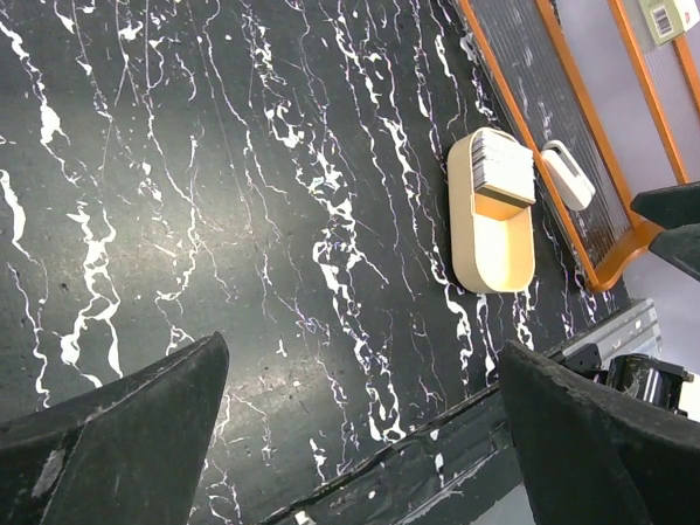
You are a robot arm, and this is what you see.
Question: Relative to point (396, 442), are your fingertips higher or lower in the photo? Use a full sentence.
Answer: The fingertips are higher in the photo.

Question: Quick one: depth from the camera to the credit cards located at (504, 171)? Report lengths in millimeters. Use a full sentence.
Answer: Looking through the camera, the credit cards located at (504, 171) are about 508 millimetres away.

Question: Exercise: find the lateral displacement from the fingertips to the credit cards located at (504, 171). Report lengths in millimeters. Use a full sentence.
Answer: The lateral shift required before the jaws line up with the credit cards located at (504, 171) is 153 millimetres right.

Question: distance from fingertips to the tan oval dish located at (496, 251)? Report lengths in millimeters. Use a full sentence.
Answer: The straight-line distance between the gripper tips and the tan oval dish located at (496, 251) is 441 millimetres.

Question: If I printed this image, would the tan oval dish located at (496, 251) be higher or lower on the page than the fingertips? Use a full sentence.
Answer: In the image, the tan oval dish located at (496, 251) appears higher than the fingertips.

